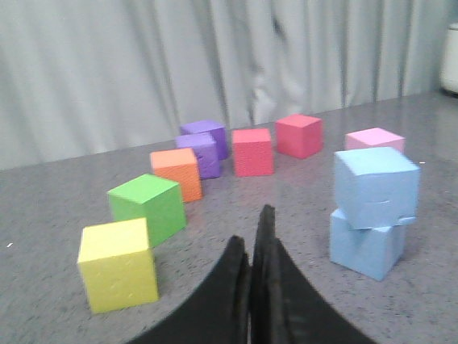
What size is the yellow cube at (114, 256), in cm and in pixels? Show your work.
True size: about 8.2 cm
Endpoints: (108, 224), (125, 307)
Apparent size = sqrt((125 - 108)^2 + (307 - 224)^2) = 85 px
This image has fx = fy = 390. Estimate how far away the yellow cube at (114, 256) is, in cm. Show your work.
Distance from the camera = focal length * true size / apparent size = 390 * 8.2 / 85 = 37.6 cm
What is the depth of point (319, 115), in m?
0.927
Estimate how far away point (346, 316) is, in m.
0.356
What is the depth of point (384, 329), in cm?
34.2
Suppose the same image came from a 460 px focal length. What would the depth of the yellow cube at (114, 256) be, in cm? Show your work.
Distance from the camera = focal length * true size / apparent size = 460 * 8.2 / 85 = 44.4 cm
